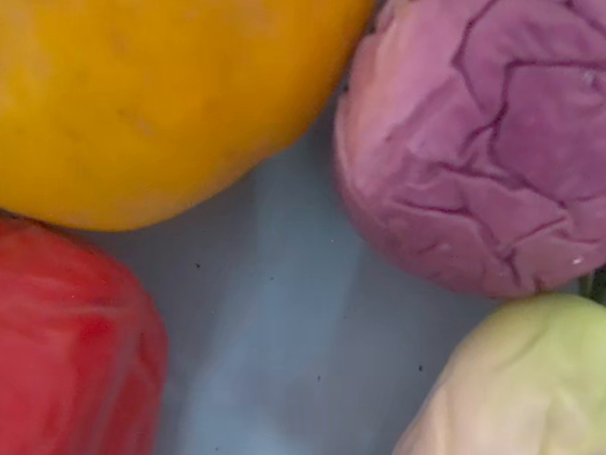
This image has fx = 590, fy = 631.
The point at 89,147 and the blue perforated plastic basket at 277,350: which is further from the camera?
blue perforated plastic basket at 277,350
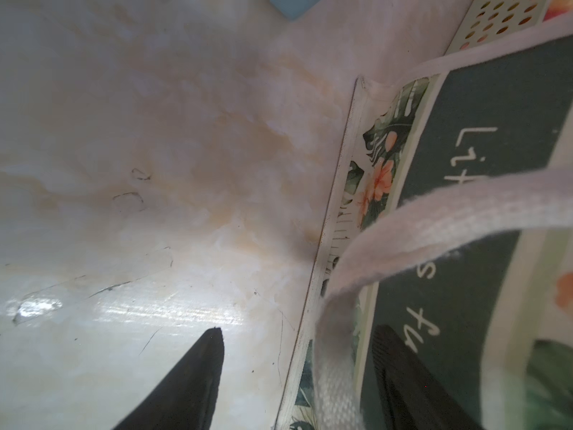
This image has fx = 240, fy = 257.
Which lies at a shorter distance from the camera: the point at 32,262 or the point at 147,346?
point at 32,262
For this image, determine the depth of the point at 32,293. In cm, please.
12.0
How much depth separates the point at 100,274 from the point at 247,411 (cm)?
6.2
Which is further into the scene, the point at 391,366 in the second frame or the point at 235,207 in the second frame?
point at 235,207 in the second frame
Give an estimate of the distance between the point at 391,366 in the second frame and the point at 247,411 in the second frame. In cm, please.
16.5
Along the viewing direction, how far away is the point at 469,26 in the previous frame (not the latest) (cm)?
8.0
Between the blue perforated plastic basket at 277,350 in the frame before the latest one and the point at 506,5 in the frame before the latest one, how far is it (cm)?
7.5
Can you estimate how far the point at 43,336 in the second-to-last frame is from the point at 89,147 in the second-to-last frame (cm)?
2.3
